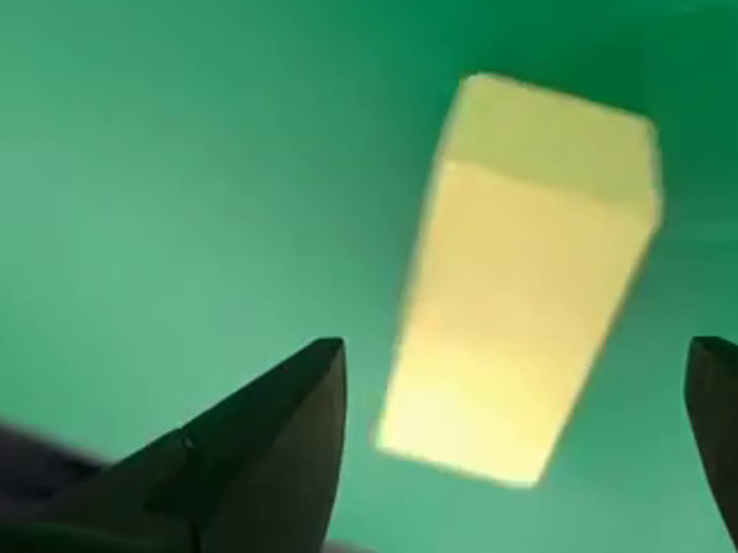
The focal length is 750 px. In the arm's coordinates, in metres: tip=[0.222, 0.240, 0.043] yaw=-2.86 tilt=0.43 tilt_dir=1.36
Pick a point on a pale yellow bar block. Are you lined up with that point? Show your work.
Pale yellow bar block: at (524, 270)
Spot straight below the gripper: (528, 320)
Offset right in the image ≈ -0.002 m
Offset up in the image ≈ 0.009 m
Image right, in the arm's axes = (cos(yaw), sin(yaw)) = (cos(-2.86), sin(-2.86)) = (-0.961, -0.278)
Image up, in the arm's axes = (-sin(yaw), cos(yaw)) = (0.278, -0.961)
Move = offset right × image right + offset up × image up = -0.002 × (-0.961, -0.278) + 0.009 × (0.278, -0.961) = (0.004, -0.008) m
Target = tip + move = (0.222, 0.240) + (0.004, -0.008) = (0.226, 0.232) m
Distance to move = √(0.004² + (-0.008)²) = 0.009 m
Lined up (within 0.02 m)? 0.009 < 0.02, so yes
